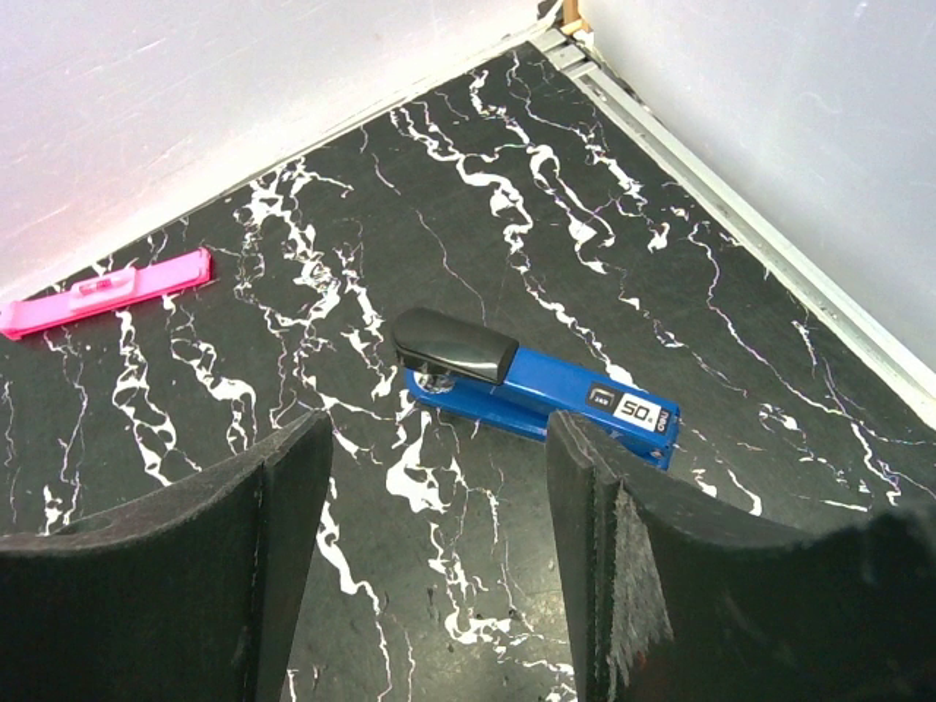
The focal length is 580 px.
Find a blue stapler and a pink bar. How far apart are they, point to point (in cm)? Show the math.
Blue stapler: at (473, 372), depth: about 27.5 cm
Pink bar: at (127, 285), depth: about 41.1 cm
Offset in the image plane: about 25.4 cm
Depth offset = 41.1 - 27.5 = 13.6 cm
Straight-line distance = sqrt(offset in the image plane^2 + depth offset^2) = sqrt(25.4^2 + 13.6^2) = 28.8 cm
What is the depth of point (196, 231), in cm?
44.0
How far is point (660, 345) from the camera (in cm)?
32.0
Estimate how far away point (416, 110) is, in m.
0.456
